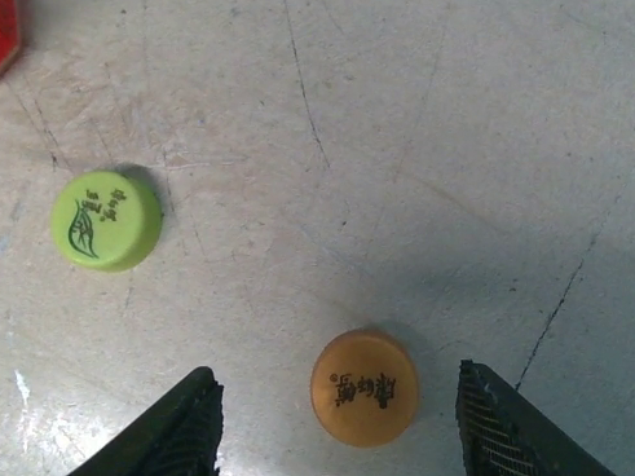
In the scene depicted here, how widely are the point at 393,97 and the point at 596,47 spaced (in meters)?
0.064

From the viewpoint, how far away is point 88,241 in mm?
148

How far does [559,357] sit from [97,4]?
183 millimetres

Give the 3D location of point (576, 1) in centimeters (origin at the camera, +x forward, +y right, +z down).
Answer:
(15.2, 8.1, -7.4)

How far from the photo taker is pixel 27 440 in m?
0.154

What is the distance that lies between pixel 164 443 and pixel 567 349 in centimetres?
11.5

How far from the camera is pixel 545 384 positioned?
140 millimetres

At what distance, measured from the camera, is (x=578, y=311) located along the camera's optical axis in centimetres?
14.2

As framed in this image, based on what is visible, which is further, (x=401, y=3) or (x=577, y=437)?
(x=401, y=3)

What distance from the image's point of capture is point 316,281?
15.0cm

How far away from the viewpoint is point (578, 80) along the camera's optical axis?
0.489 feet

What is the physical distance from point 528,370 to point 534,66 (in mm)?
91

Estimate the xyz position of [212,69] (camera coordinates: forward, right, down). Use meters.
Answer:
(0.162, -0.034, -0.054)

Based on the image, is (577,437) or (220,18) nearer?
(577,437)

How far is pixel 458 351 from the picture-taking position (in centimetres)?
14.4

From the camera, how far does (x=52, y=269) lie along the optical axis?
0.160 m

